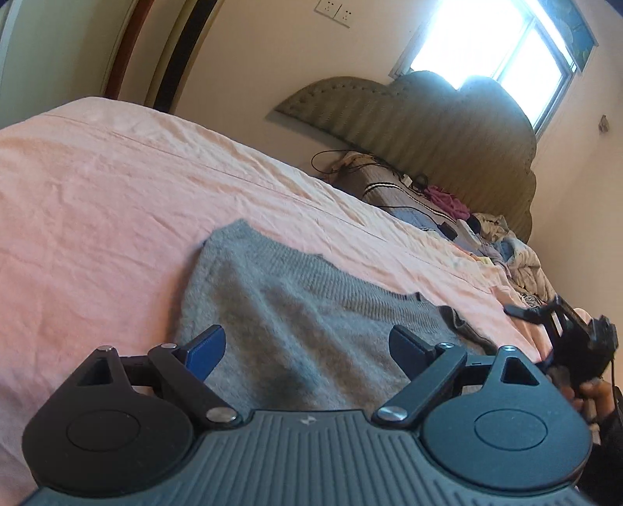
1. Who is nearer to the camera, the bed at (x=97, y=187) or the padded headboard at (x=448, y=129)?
the bed
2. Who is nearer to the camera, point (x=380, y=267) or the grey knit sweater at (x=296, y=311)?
the grey knit sweater at (x=296, y=311)
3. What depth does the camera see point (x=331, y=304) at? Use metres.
around 0.278m
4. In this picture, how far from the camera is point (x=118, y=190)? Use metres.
around 0.245m
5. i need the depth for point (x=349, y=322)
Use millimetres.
around 266mm
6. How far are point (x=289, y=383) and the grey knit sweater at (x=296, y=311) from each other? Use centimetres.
around 6.5cm
